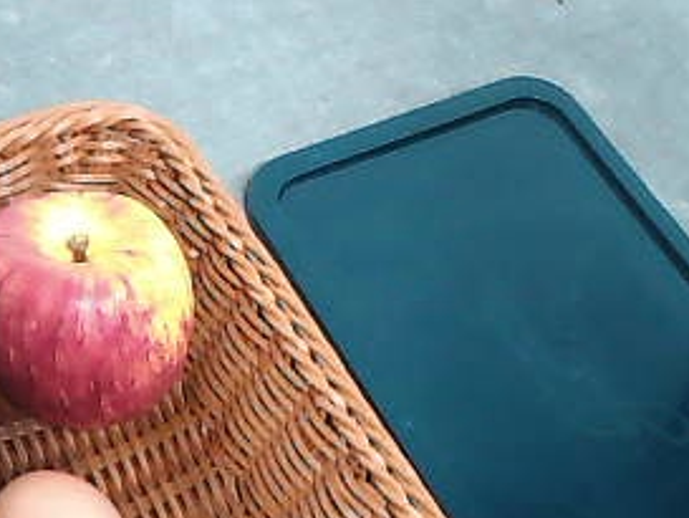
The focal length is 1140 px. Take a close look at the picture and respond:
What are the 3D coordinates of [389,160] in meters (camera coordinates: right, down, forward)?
(0.019, -0.042, 0.498)

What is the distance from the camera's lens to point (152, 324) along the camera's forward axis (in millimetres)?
354

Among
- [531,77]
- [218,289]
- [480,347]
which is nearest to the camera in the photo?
[218,289]

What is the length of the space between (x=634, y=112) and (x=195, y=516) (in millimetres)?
291

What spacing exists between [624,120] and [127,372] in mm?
288

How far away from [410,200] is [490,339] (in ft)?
0.24

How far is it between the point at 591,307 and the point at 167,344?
0.615 ft

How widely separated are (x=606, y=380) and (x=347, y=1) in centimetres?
22.8

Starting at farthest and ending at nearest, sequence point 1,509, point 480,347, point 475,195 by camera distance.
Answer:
point 475,195 > point 480,347 > point 1,509

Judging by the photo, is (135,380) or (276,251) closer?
(135,380)

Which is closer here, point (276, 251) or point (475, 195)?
point (276, 251)

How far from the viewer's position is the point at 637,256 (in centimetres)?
48.5

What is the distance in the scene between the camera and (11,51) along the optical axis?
0.51m

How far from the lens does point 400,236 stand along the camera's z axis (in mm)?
474

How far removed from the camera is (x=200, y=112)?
503 millimetres

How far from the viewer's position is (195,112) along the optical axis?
502mm

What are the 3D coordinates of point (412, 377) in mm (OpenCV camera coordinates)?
(26, 45, 433)

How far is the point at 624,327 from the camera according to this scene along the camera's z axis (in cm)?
46.2

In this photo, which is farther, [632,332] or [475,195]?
[475,195]

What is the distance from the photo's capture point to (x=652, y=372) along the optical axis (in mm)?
450

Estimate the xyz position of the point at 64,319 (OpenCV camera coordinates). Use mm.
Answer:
(-83, 18, 339)

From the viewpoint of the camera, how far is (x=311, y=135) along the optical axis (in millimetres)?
505

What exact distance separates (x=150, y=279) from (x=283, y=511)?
0.290ft
